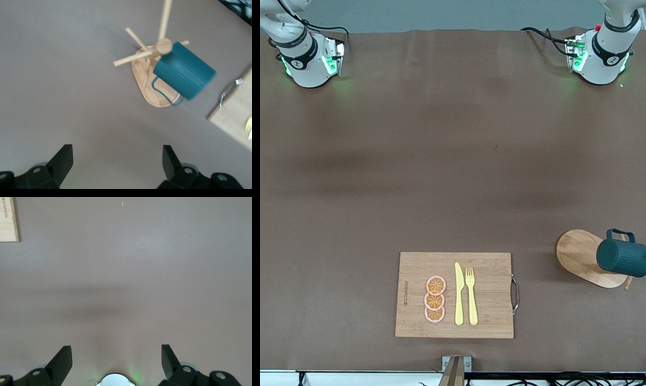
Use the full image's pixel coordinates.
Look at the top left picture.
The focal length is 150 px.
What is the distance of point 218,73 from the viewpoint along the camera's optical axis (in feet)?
1.728

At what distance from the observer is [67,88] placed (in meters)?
0.547

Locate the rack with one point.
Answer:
[151, 75]

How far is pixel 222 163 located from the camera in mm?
590

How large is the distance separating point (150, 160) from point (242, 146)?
35.2 cm

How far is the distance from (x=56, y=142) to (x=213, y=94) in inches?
24.20

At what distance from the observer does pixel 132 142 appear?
0.581 m

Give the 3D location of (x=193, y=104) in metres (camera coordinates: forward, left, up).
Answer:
(0.549, -0.240, -0.029)

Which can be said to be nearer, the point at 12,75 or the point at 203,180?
the point at 203,180

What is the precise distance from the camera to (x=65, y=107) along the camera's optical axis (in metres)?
0.561

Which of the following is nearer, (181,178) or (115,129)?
(181,178)

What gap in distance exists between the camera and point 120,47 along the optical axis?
1.700ft

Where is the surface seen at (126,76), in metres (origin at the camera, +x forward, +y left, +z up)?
(0.536, 0.004, 0.069)

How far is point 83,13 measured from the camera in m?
0.500

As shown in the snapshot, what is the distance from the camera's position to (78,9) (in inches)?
19.59

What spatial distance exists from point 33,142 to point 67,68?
1.063ft

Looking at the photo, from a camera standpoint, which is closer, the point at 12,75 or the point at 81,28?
the point at 81,28

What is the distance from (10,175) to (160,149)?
54.7 centimetres
